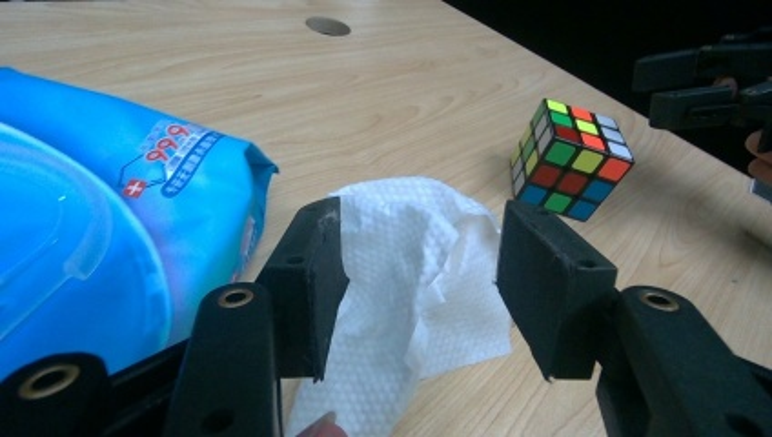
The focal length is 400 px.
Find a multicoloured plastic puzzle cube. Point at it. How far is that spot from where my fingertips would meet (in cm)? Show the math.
Where the fingertips would meet: pixel (419, 245), depth ≈ 11.4 cm
Multicoloured plastic puzzle cube: pixel (572, 161), depth ≈ 25.4 cm
Forward = object depth - fingertip depth = 25.4 - 11.4 = 14.0 cm
Right of the fingertips ≈ 11.0 cm
Down from the fingertips ≈ -4.5 cm
Distance = sqrt(forward^2 + right^2 + down^2) = sqrt(14.0^2 + 11.0^2 + (-4.5)^2) = 18.4 cm
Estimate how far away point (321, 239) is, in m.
0.088
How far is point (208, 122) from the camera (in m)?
0.269
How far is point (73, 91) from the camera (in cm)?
16.0
